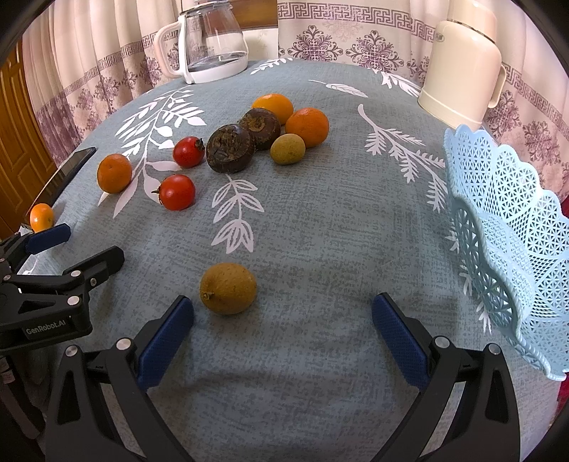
Is the small green fruit at (288, 149) supposed to come closer to the camera or go farther from the camera to get to the brown-green fruit at (227, 288)?
1) farther 2) closer
2
Picture-wise, does getting the brown-green fruit at (227, 288) to the small green fruit at (288, 149) require moving it down or up?
1) down 2) up
2
